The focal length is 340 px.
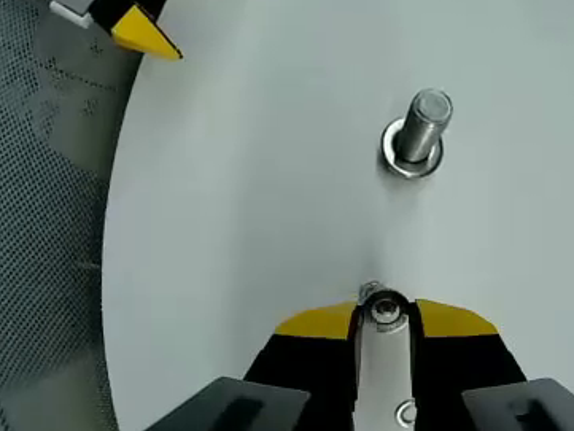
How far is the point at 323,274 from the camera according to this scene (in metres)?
0.195

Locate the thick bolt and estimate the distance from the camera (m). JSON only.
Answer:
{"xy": [418, 134], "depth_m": 0.145}

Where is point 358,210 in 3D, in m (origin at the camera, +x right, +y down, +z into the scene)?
(0.043, -0.003, 0.197)

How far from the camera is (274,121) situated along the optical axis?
0.216 metres

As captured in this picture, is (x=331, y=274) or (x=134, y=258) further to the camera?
(x=134, y=258)

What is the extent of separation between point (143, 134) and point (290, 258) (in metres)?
0.142

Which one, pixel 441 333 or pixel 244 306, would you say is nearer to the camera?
pixel 441 333

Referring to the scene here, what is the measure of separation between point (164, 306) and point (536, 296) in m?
0.240

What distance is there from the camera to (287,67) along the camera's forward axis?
22.2 cm

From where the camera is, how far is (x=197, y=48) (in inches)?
9.42

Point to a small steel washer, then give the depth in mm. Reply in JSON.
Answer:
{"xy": [385, 312], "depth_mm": 128}

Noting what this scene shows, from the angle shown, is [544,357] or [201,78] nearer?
[544,357]

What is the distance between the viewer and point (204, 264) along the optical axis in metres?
0.208

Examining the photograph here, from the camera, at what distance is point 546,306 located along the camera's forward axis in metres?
0.165

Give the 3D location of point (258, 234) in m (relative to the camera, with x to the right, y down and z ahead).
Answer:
(-0.018, 0.012, 0.205)

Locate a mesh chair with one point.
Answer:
(18, 253)

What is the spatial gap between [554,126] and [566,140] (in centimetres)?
1.5

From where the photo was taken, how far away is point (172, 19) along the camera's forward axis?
0.825 ft

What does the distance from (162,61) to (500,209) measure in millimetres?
276

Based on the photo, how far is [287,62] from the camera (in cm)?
22.3
